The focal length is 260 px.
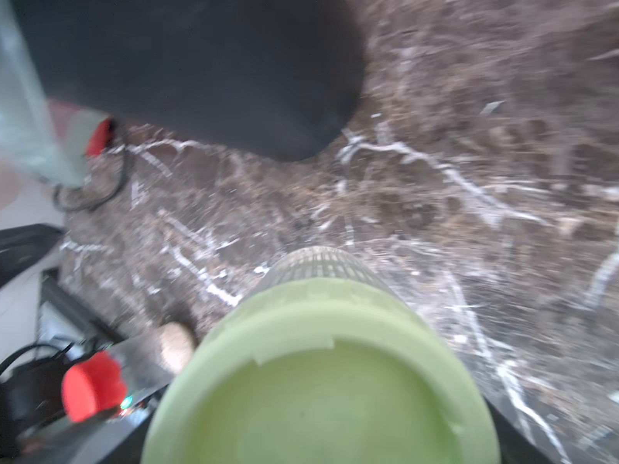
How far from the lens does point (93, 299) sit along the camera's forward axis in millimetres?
532

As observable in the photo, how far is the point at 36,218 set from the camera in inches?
22.92

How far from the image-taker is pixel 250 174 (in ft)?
1.120

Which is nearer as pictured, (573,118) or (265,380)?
(265,380)

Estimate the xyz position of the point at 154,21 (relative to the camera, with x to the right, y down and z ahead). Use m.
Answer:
(-0.061, -0.078, 0.106)

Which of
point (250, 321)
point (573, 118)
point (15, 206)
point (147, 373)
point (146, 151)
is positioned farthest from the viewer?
point (15, 206)

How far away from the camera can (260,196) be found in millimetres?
335

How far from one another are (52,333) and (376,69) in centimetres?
81.0

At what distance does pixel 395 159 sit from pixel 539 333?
19.0 cm

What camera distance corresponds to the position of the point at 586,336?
0.197 meters

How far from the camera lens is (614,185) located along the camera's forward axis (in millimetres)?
185

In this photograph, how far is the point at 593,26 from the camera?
0.186 meters

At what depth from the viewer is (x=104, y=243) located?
0.504 metres

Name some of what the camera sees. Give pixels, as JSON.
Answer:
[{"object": "pale green lid", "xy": [322, 385]}]

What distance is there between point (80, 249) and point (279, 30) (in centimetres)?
60.8

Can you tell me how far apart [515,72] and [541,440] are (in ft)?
0.968

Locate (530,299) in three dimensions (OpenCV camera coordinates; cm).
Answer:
(19.0, 5.4, 21.3)

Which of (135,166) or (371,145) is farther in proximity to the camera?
(135,166)
